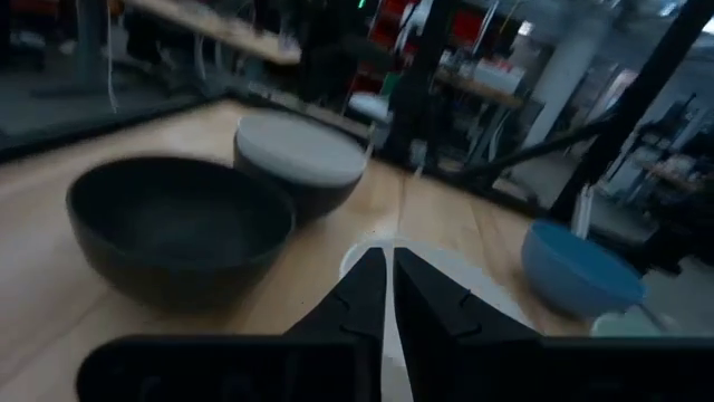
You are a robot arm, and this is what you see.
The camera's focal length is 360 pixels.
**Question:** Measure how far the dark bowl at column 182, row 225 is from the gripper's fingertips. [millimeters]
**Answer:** about 256 mm

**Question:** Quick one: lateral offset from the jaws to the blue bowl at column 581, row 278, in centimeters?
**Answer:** 24.3 cm to the right

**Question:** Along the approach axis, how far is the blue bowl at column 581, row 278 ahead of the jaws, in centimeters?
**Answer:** about 26.0 cm

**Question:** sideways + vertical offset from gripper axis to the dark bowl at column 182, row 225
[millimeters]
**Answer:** 163 mm to the left, 66 mm down

